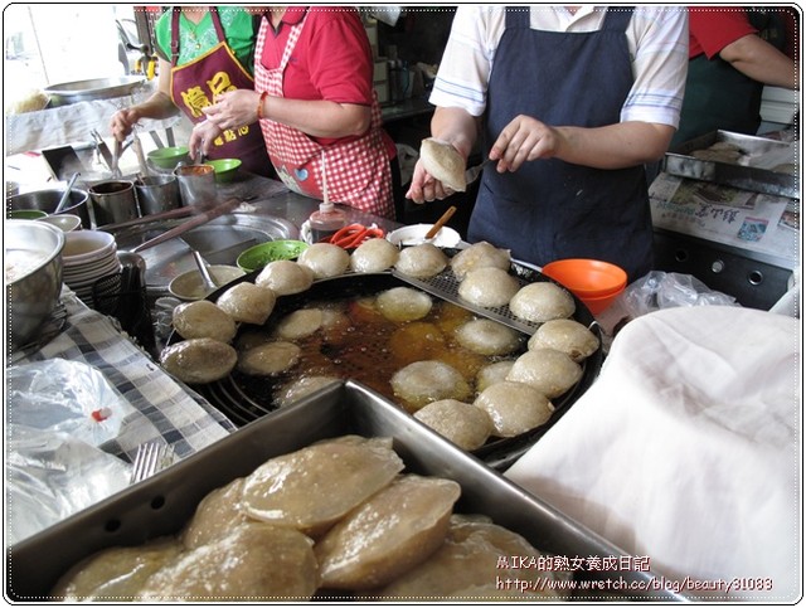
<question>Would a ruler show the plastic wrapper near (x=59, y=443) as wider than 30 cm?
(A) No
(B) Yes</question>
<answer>A</answer>
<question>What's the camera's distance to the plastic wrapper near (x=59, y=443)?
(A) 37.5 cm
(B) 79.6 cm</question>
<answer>B</answer>
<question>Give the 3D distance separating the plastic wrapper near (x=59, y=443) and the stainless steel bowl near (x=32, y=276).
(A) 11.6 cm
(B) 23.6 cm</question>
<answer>B</answer>
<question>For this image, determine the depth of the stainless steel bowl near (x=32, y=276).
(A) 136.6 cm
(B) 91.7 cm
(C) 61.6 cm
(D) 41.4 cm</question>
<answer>B</answer>
